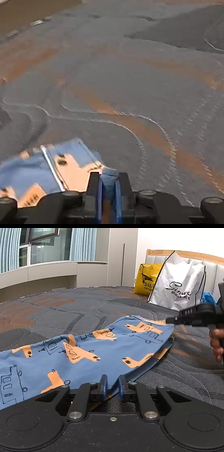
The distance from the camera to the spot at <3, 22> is 202.3cm.
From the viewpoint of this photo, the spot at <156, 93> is 33.4cm away.
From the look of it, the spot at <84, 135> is 30.9cm from the camera.
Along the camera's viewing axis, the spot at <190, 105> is 29.0cm out.
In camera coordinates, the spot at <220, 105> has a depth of 27.0cm.
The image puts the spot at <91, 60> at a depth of 51.7cm.
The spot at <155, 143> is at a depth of 25.8cm.
